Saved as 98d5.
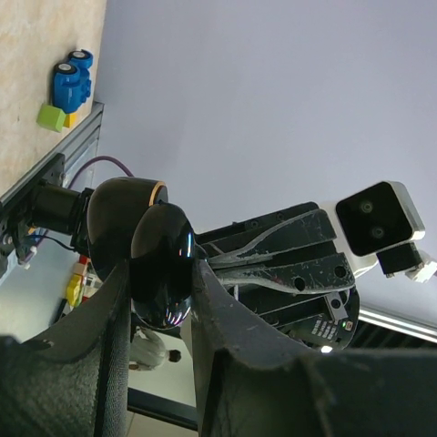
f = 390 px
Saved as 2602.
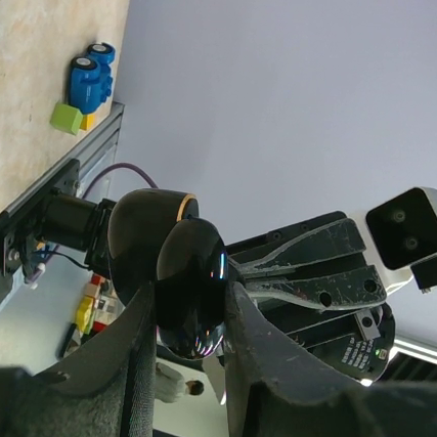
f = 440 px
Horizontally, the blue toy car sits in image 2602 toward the left.
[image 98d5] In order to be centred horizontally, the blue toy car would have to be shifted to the right.
